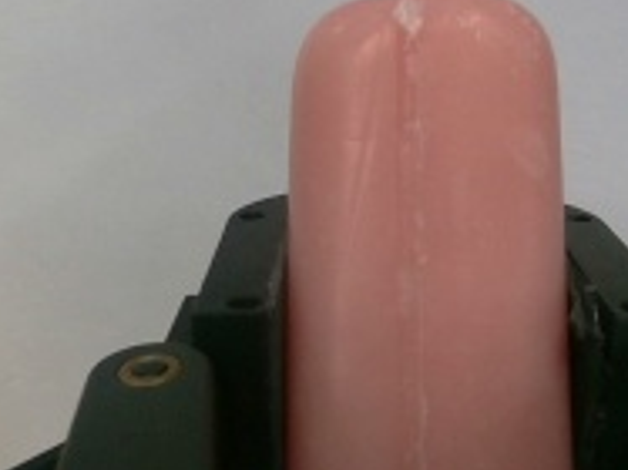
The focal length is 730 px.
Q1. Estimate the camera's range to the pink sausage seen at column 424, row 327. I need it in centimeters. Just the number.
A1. 7.7

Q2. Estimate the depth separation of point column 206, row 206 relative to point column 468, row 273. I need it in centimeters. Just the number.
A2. 12.0

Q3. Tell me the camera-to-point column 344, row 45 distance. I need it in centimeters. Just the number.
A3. 8.6

